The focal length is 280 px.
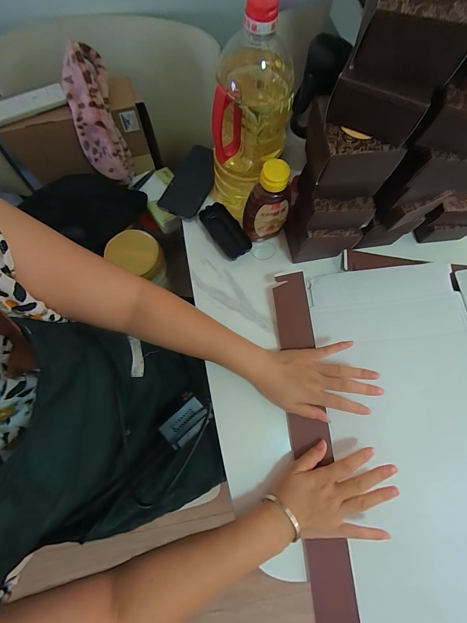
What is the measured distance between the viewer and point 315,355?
16.79 inches

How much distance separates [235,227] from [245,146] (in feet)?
0.44

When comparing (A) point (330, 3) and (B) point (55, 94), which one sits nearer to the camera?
(B) point (55, 94)

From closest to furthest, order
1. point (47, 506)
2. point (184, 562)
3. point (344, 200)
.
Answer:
point (47, 506), point (184, 562), point (344, 200)

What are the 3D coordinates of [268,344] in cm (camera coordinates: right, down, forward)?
(5.9, 5.6, 48.1)

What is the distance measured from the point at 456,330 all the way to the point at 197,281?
44.2 centimetres

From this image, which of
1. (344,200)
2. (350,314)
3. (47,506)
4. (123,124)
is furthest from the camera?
(123,124)

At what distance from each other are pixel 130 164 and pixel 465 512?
2.886 feet

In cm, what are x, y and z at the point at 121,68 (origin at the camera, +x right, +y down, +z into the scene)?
(-25.7, -55.4, 64.7)

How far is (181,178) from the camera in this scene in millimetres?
552

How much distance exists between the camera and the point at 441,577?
42.1 cm

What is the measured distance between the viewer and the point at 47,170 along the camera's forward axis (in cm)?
61.5

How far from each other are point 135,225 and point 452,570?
853mm

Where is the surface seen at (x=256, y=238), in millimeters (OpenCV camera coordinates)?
(41, -132, 514)

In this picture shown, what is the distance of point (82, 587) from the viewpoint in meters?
0.30

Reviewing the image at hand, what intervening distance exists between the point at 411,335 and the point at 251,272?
29.2 centimetres

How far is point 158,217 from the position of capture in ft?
2.13

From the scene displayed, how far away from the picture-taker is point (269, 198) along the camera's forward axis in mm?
420

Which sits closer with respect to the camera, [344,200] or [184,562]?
[184,562]

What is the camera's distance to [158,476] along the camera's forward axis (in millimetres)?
432

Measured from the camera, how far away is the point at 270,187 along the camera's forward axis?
15.82 inches

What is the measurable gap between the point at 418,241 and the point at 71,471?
0.64 meters

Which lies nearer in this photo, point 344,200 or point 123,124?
point 344,200
